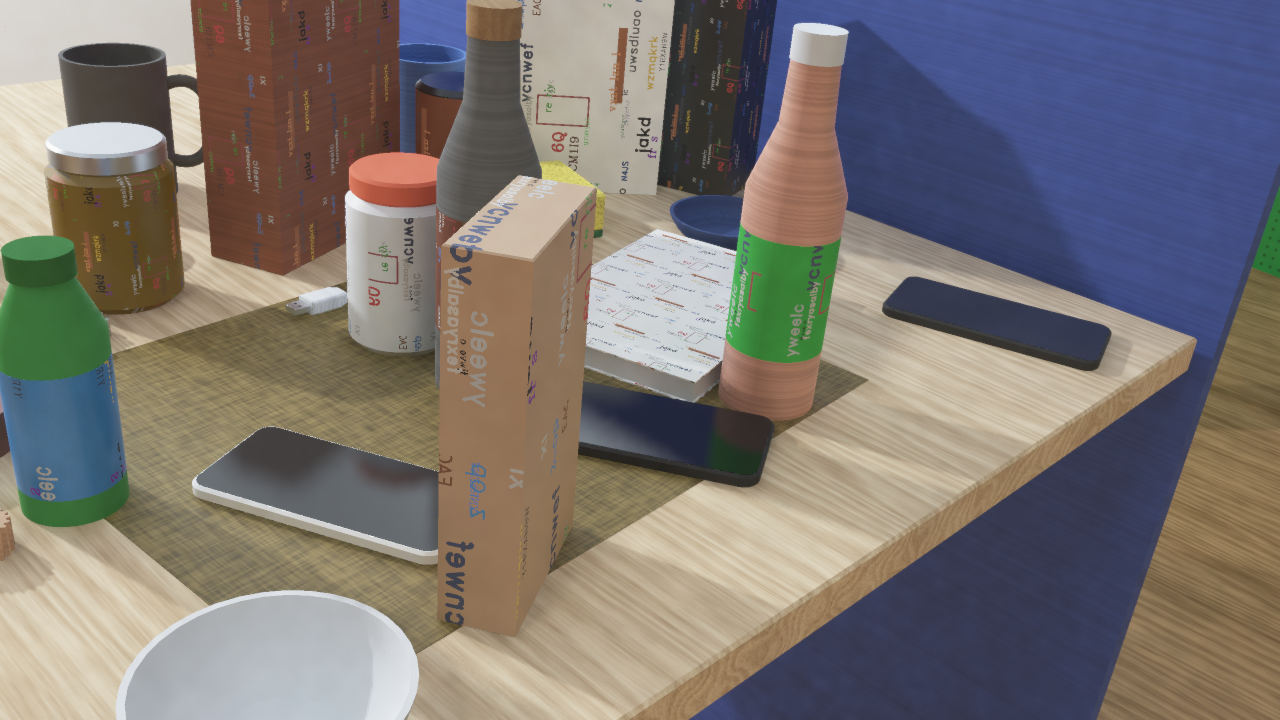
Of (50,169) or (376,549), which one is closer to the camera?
(376,549)

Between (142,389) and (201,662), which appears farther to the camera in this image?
(142,389)

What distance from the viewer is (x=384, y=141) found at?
0.943 metres

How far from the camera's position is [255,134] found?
32.44 inches

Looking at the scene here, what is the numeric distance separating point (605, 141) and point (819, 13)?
9.00 inches

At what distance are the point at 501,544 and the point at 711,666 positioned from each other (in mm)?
111

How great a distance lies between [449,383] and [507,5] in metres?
0.252

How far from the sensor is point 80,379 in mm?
556

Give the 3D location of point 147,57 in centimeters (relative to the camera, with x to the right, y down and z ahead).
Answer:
(-39.8, -24.4, 97.1)

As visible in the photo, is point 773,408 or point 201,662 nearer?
point 201,662

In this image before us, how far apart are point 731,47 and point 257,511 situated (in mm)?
613

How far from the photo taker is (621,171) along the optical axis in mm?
1075

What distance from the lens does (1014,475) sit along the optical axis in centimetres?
73.1

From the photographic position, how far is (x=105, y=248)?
0.762 metres

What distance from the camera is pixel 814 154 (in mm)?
672

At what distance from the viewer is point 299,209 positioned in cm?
86.3

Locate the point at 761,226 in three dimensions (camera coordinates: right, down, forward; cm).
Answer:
(7.0, -7.6, 68.9)
